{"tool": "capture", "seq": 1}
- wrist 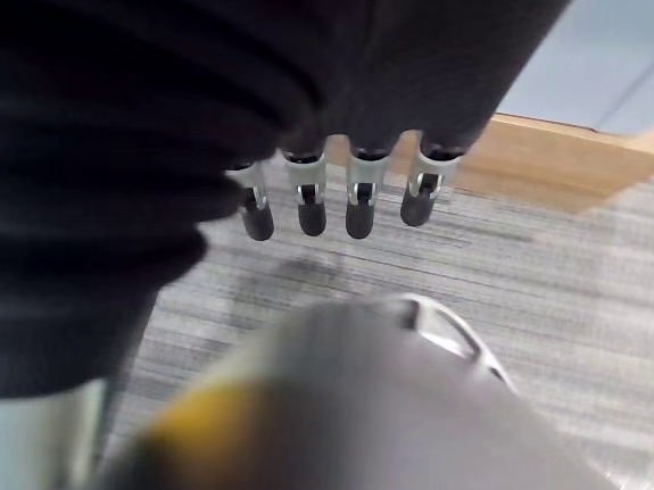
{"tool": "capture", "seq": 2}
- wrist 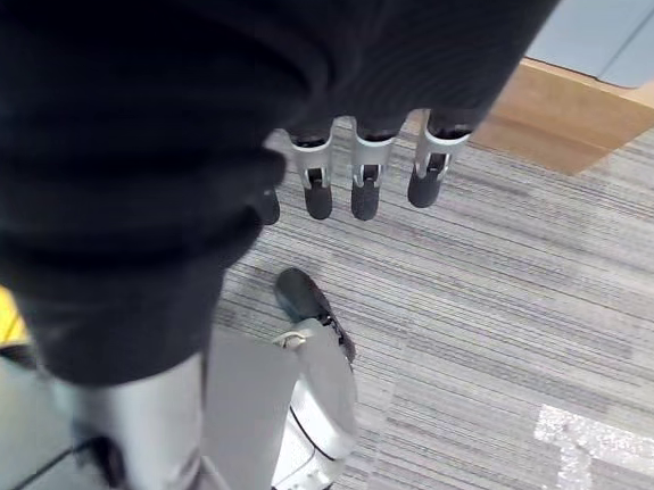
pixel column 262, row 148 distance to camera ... 70 mm.
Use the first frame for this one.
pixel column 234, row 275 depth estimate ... 607 mm.
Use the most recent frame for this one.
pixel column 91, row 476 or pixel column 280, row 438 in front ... Pixel column 91, row 476.
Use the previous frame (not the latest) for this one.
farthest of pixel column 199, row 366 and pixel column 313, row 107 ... Pixel column 199, row 366.
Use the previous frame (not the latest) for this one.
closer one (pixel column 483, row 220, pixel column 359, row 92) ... Pixel column 359, row 92.
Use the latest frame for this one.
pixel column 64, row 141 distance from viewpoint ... 47 mm.
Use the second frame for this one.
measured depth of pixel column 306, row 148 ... 153 mm.
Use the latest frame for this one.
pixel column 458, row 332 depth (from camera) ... 595 mm.
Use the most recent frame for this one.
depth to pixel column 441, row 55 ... 81 mm.
